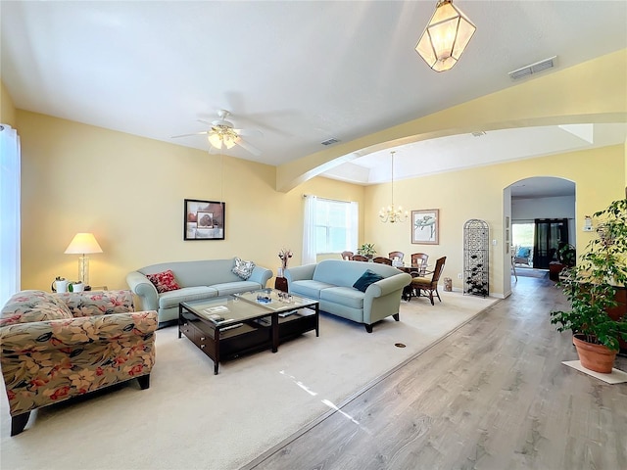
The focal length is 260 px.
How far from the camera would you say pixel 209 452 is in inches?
66.1

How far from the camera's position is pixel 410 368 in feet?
9.03

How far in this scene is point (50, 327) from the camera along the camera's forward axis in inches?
73.0

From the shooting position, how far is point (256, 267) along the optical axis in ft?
17.3

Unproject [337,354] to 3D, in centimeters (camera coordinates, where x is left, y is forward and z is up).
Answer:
(-28, 305, -142)

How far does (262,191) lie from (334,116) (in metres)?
2.95

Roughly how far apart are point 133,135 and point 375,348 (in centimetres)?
505

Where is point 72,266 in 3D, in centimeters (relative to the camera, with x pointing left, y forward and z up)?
(361, 385, -48)

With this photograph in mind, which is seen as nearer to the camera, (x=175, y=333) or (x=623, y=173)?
(x=175, y=333)

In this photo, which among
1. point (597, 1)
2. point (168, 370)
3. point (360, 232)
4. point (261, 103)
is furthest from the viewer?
point (360, 232)

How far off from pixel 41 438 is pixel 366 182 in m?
7.96

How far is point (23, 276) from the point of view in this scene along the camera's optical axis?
11.5 feet

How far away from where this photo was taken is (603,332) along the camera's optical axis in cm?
253

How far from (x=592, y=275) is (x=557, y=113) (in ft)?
5.75

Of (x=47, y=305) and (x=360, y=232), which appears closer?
(x=47, y=305)

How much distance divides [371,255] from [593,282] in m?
4.65

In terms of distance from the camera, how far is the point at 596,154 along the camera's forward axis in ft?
15.4

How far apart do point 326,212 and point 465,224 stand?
3627 mm

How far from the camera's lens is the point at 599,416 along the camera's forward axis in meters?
2.03

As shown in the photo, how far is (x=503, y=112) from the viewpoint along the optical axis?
2.87 meters

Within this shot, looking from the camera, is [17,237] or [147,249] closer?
[17,237]

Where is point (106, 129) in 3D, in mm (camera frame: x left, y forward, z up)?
(3308, 4109, 1681)

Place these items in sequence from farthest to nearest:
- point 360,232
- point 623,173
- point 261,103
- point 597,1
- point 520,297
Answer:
1. point 360,232
2. point 520,297
3. point 623,173
4. point 261,103
5. point 597,1
